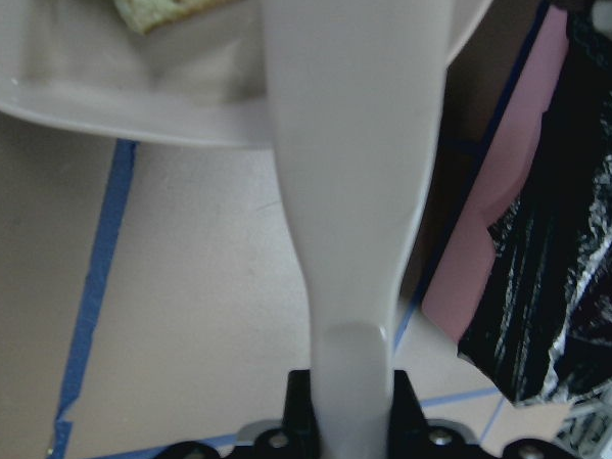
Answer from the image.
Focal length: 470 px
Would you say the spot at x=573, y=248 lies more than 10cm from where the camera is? Yes
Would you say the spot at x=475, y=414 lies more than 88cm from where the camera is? No
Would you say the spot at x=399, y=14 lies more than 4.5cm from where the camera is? Yes
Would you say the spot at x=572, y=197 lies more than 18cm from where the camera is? Yes
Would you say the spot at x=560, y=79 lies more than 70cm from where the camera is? No
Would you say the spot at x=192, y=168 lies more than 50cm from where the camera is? No
